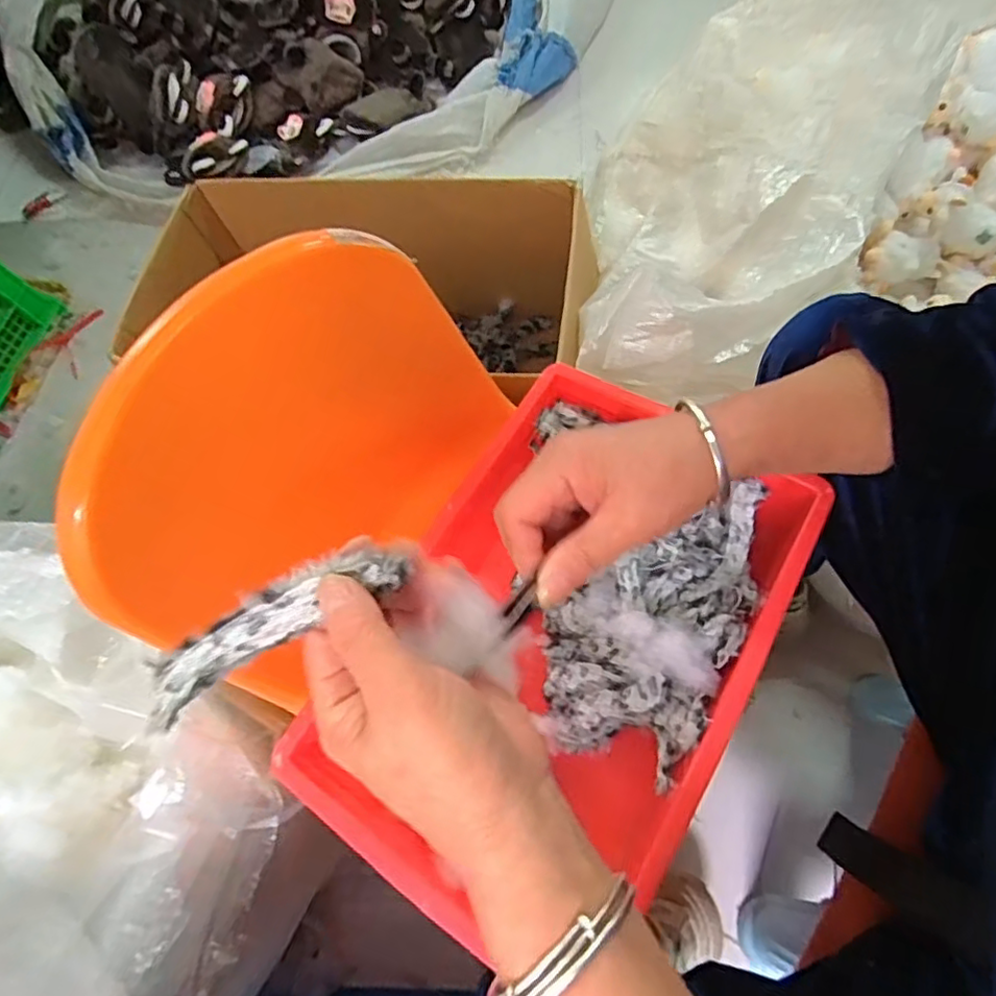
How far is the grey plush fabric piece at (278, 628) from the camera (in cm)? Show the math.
Edges: (151, 713), (413, 556)
Real span ≈ 12.6 cm
Apparent span = sqrt((413 - 151)^2 + (713 - 556)^2) = 305 px
Focal length ≈ 630 px
Distance from the camera = focal length * real span / apparent span = 630 * 12.6 / 305 = 26.0 cm
